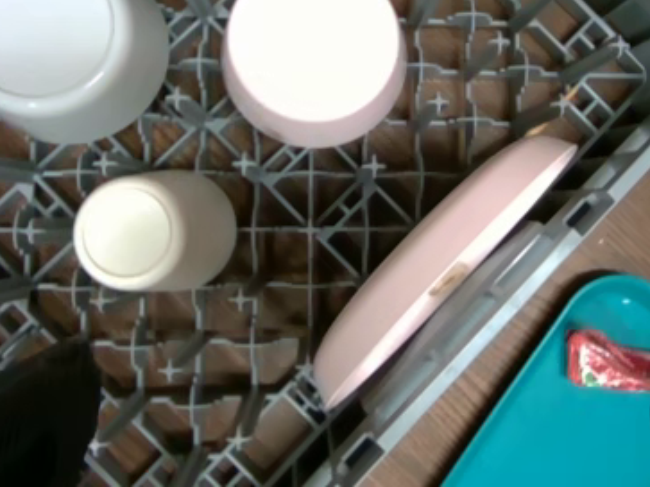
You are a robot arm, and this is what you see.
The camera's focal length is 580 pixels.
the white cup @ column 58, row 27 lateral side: left
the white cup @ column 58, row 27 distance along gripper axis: 24.4 centimeters
